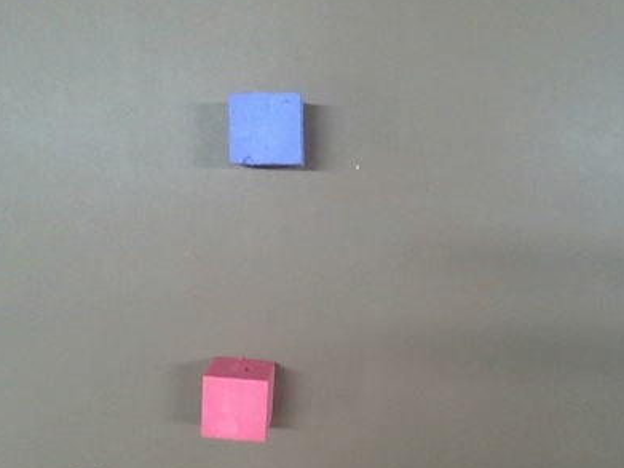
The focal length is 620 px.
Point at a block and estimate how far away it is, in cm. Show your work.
Pixel: (236, 384)
Opposite edges: (234, 440), (240, 359)
Size in the image = sqrt((240 - 234)^2 + (440 - 359)^2) = 81 px
Physical size ≈ 7.8 cm
Depth = focal length * physical size / size in the image = 620 * 7.8 / 81 = 59.7 cm
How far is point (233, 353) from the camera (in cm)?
61.7
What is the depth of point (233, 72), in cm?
57.5
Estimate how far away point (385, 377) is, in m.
0.619
